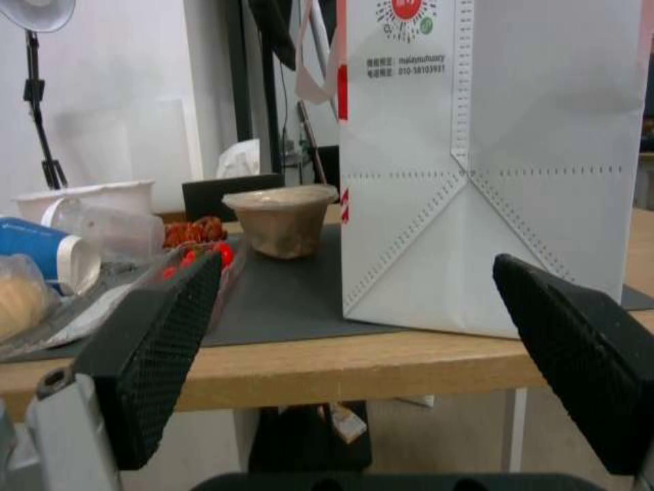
Check whether the distance from the camera to pixel 137,54 is below 120 cm.

Yes.

Along the viewing direction, how far away is pixel 90,200?

52.2 cm.

Need depth of pixel 59,245 from the camera.

37.4 cm.

distance from camera to pixel 499,22?

19.9 cm.

Which is the more distant of pixel 58,314 and pixel 343,410?

Pixel 343,410.

How far does the camera sit from pixel 125,243?

45.5 cm.

